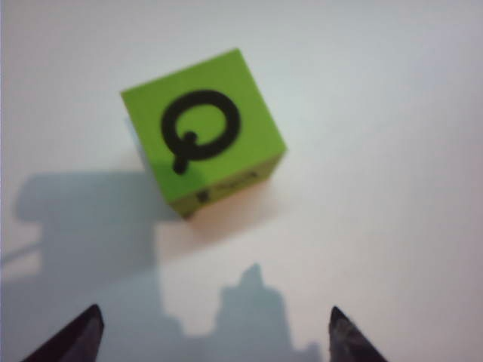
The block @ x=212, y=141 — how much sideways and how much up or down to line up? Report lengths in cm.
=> 1 left; 3 up
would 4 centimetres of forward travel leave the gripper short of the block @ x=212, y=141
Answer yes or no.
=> Yes
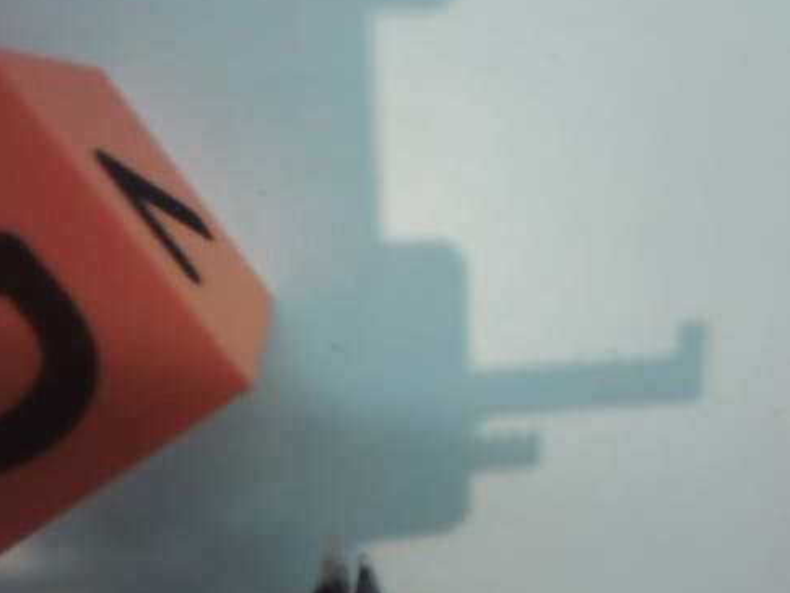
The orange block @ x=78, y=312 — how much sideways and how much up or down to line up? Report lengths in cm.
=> 3 left; 3 up
